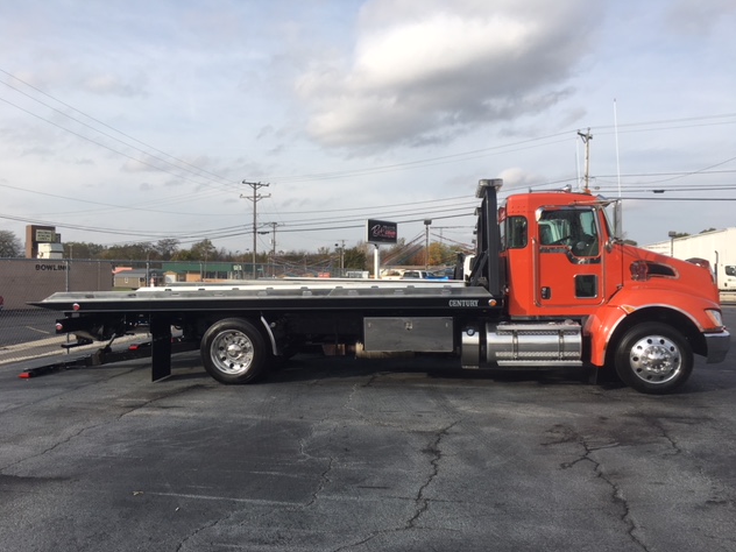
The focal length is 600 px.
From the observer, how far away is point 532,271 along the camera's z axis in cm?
863

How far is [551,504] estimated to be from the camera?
176 inches

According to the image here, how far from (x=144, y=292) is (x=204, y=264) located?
1123 cm

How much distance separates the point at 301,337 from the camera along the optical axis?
9.48m

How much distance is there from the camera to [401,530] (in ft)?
13.4

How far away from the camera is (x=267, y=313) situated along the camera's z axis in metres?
8.93

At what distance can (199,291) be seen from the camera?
886 cm

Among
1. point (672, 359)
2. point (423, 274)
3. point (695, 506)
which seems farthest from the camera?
point (423, 274)

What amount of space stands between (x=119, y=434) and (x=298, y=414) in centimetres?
200

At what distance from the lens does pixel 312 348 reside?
9.60 m

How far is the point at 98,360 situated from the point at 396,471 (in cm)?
637

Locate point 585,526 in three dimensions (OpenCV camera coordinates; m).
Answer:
(1.48, 1.71, 4.09)

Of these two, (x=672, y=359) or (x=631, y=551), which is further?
(x=672, y=359)

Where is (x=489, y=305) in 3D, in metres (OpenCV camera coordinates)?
(1.70, 0.42, 8.42)

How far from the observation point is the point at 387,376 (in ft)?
31.4

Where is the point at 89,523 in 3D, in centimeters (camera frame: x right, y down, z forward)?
(-197, 174, 424)

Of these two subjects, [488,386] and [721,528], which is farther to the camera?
[488,386]

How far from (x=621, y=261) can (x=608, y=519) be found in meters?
5.03

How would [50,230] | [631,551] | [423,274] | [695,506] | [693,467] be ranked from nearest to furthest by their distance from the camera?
1. [631,551]
2. [695,506]
3. [693,467]
4. [423,274]
5. [50,230]

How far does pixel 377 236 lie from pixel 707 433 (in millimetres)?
19196

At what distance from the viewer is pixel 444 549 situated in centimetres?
381

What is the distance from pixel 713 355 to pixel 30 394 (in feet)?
30.9
